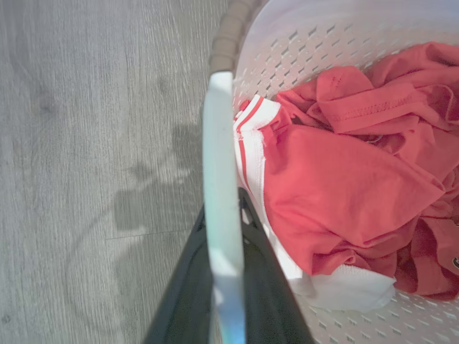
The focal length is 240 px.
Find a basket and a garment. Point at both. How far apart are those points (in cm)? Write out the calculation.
Basket: pixel (286, 38), depth ≈ 13.9 cm
Garment: pixel (377, 187), depth ≈ 17.2 cm
Offset in the image plane ≈ 11.8 cm
Depth offset = 17.2 - 13.9 = 3.3 cm
Total distance = √(offset in the image plane² + depth offset²) = √(11.8² + 3.3²) = 12.3 cm
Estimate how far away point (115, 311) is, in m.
0.271
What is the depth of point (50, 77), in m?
0.277
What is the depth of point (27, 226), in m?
0.265
